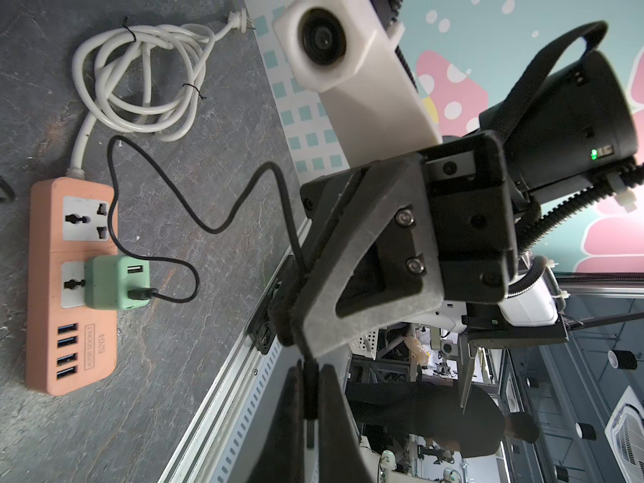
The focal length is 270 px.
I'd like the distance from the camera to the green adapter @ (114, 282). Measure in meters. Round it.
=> 0.20 meters, roughly.
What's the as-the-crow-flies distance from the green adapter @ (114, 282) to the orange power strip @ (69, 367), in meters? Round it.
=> It comes to 0.07 meters.
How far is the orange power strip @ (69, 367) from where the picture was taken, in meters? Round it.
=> About 0.20 meters.
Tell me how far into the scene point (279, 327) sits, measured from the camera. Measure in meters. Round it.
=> Around 0.09 meters.
